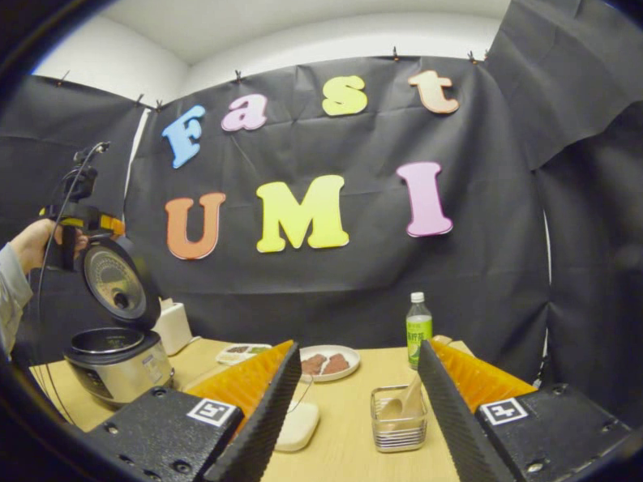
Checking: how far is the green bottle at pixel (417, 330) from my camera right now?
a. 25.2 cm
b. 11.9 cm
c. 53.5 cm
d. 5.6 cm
c
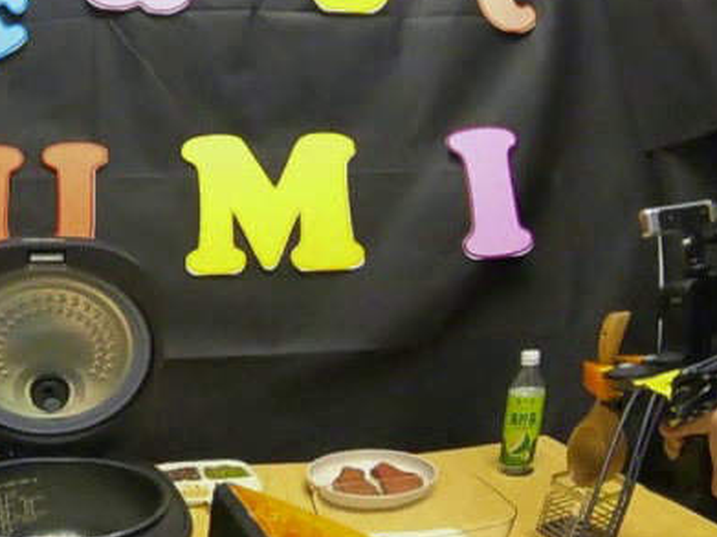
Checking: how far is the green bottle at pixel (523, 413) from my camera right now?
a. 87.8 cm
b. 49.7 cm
a
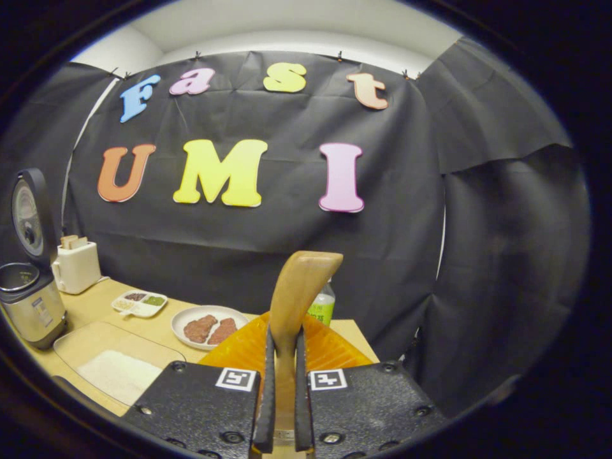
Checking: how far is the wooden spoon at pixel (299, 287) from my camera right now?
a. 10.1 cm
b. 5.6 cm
a
